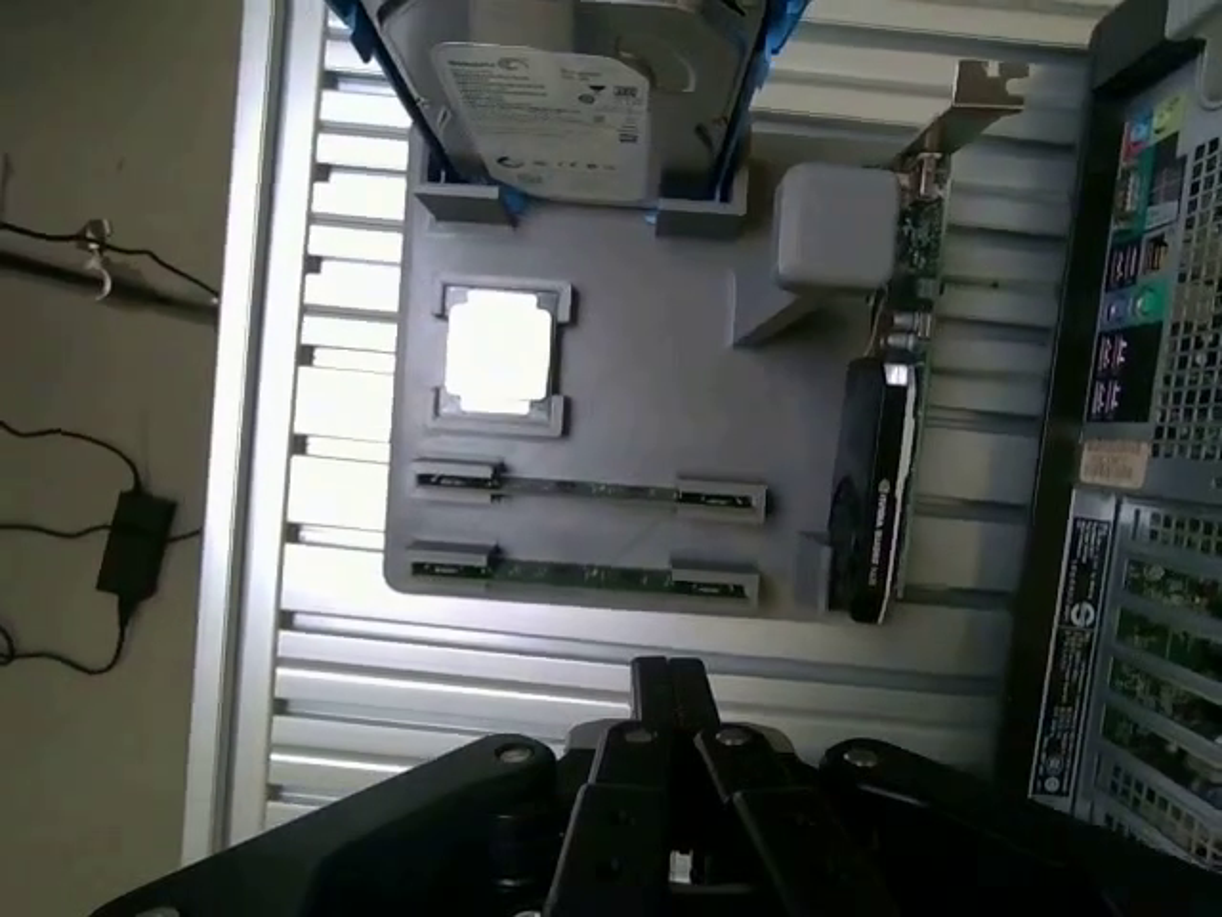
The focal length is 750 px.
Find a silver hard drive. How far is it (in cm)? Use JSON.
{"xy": [575, 98], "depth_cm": 22.2}
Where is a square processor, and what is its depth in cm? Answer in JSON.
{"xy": [501, 352], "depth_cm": 30.9}
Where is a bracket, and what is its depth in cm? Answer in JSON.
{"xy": [930, 134], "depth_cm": 22.3}
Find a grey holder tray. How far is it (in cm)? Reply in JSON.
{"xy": [631, 383], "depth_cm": 32.1}
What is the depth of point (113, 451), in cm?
121.0
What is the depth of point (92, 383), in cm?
120.8
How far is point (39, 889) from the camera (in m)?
1.263
